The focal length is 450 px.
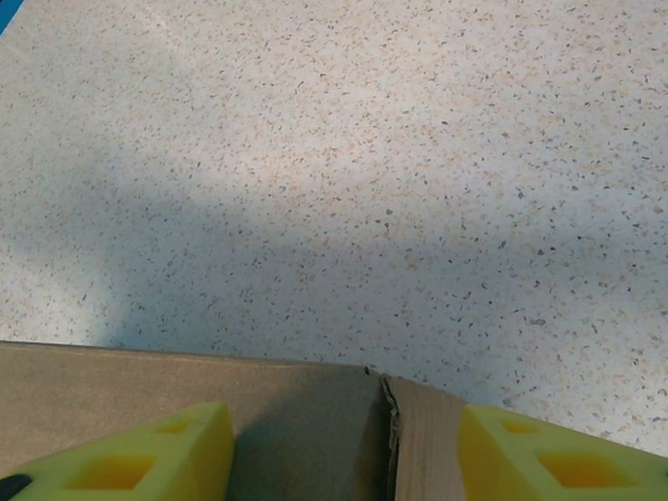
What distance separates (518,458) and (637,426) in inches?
7.17

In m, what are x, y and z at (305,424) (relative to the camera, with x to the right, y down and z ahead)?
(-0.006, 0.034, 0.089)

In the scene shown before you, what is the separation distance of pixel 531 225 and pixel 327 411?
0.665ft

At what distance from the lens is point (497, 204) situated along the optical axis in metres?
0.263

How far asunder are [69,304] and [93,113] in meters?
0.197

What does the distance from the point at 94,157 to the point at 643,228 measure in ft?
1.427

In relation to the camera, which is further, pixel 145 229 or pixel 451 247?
pixel 145 229

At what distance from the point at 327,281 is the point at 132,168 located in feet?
0.734

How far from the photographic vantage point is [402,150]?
0.299 m

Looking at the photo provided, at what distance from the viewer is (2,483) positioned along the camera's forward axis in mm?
62

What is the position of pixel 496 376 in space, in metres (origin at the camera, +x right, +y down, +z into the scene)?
(0.084, 0.065, 0.232)

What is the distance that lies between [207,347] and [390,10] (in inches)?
11.12

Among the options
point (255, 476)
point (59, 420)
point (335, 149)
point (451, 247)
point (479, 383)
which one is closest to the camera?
point (255, 476)

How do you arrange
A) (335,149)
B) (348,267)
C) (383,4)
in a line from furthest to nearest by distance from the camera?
(383,4) → (335,149) → (348,267)

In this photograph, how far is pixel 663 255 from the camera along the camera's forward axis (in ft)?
0.729

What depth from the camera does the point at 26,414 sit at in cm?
11.8

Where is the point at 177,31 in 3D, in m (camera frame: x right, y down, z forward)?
(-0.152, -0.211, 0.440)

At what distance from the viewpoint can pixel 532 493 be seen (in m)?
0.059

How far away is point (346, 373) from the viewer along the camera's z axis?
93 millimetres

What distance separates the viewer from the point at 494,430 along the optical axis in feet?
0.249

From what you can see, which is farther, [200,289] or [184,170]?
[184,170]

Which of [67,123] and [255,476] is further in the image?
[67,123]

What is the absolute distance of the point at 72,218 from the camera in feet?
1.324
